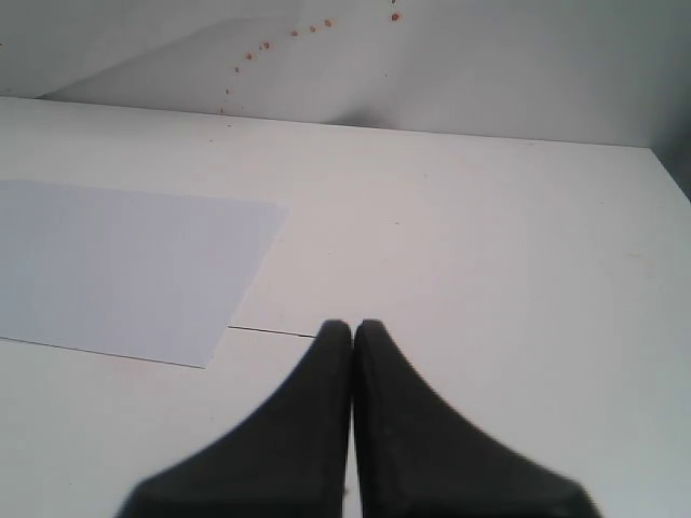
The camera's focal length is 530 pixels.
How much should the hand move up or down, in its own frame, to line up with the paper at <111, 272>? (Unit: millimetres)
down by 102 mm
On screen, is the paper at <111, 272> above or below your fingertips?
above
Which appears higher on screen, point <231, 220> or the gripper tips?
point <231, 220>
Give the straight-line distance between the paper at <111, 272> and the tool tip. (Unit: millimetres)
about 358 mm
